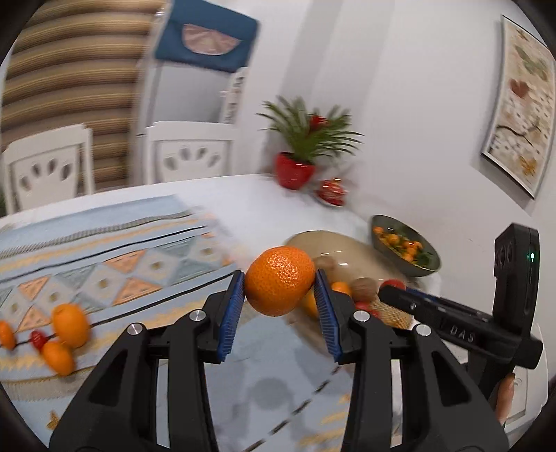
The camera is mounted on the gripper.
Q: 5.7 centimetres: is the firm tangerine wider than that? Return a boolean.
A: false
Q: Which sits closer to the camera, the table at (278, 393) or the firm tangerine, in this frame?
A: the firm tangerine
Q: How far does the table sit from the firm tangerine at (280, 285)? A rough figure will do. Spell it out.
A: twenty centimetres
